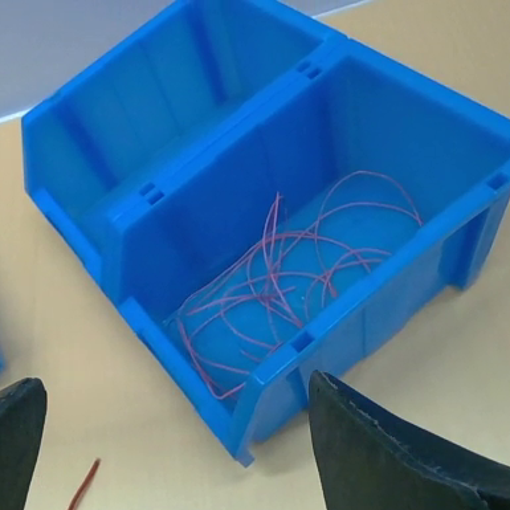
Question: Along the approach vector, what's the offset from the TCP to the blue bin @ <354, 129> in millimeters? Number only.
Answer: 270

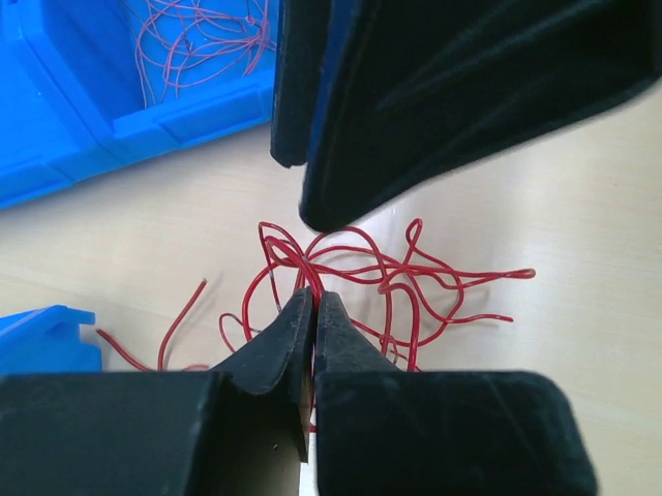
Question: Along the approach vector, what's the offset from the TCP to the blue bin @ <39, 340> in millimeters? Number only.
Answer: 20

